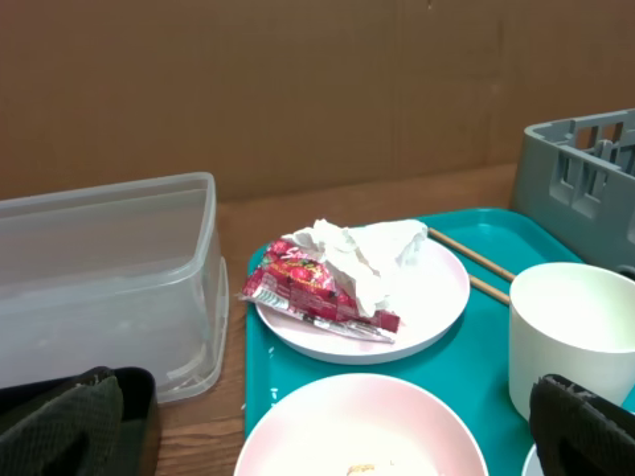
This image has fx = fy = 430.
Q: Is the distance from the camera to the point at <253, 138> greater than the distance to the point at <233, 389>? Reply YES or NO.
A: YES
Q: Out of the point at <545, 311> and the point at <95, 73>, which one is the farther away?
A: the point at <95, 73>
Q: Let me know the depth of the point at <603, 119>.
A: approximately 466 mm
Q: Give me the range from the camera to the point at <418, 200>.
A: approximately 565 mm
